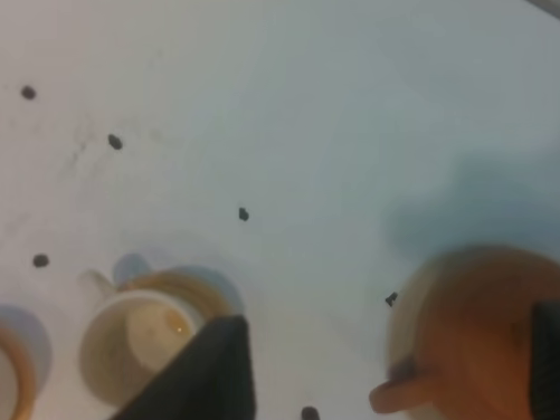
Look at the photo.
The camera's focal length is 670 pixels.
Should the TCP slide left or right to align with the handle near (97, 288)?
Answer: Left for the handle near (97, 288).
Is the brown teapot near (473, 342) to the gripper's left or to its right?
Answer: Confirmed: right.
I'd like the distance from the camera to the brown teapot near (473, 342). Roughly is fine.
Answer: Approximately 32 cm.
